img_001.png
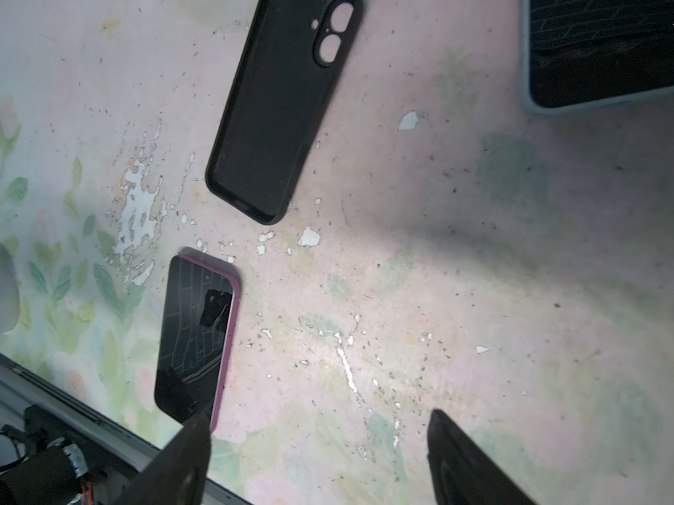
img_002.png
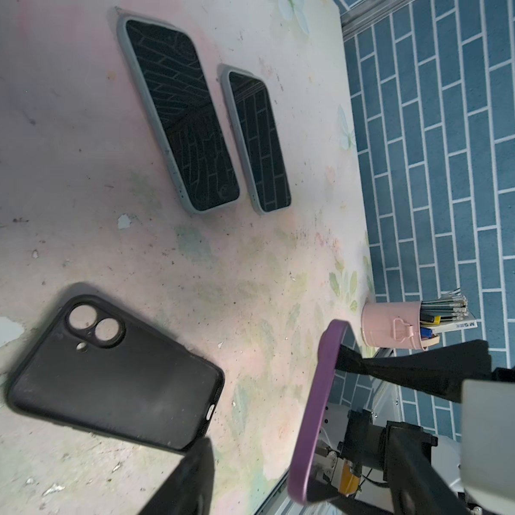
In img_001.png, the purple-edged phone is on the left.
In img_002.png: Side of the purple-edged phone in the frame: right.
